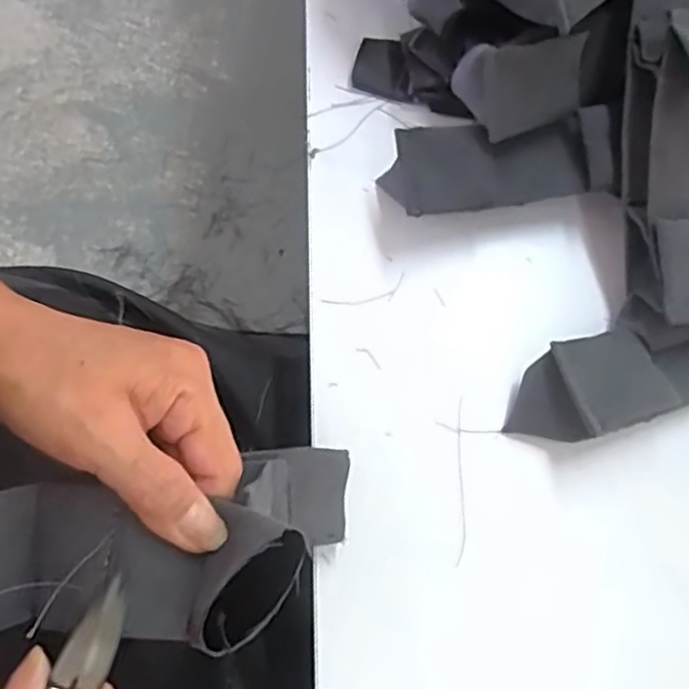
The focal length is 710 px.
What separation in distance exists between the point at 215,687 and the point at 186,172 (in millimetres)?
1056

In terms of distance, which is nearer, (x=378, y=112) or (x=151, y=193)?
(x=378, y=112)

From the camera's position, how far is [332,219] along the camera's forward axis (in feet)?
1.29

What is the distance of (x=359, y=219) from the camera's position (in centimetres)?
39.3

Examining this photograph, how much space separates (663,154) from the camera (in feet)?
1.11

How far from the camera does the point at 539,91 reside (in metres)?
0.35

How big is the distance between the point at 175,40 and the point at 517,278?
129.4 cm

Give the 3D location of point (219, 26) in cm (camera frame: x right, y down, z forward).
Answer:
(-26.7, -68.4, 145.1)

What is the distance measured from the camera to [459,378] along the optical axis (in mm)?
365

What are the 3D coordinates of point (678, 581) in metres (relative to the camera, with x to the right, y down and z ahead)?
(0.153, 0.107, 0.341)

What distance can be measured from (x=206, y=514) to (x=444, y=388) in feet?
0.53

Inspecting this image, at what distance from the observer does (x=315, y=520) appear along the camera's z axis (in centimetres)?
32.1

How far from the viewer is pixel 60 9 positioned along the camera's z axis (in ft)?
4.90

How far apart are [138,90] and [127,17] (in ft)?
0.70

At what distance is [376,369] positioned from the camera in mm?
367

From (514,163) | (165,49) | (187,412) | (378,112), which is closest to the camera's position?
(187,412)

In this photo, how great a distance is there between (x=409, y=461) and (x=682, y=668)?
14.7 centimetres

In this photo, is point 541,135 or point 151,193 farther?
point 151,193

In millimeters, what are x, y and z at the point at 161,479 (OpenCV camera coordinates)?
(-59, 43, 231)

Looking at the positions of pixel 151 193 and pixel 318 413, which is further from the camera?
pixel 151 193

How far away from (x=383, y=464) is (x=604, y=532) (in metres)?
0.11

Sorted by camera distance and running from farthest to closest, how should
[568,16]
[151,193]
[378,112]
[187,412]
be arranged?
1. [151,193]
2. [378,112]
3. [568,16]
4. [187,412]

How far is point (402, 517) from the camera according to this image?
1.130 feet
